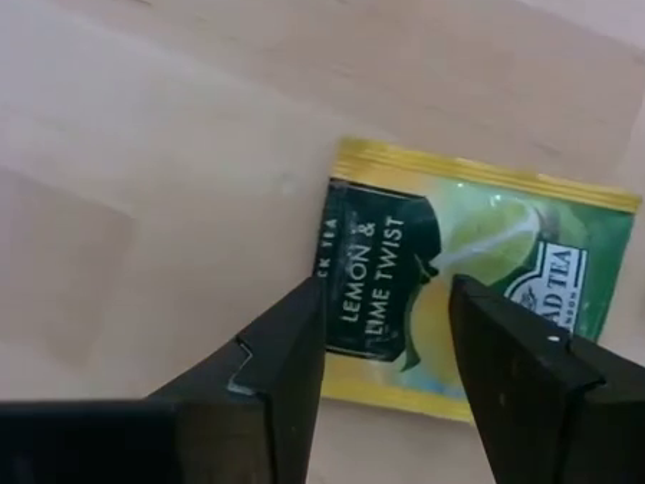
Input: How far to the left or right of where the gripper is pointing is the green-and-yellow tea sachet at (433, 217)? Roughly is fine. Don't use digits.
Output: One centimetre to the right.
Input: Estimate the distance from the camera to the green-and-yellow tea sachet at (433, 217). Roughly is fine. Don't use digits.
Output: Twelve centimetres.
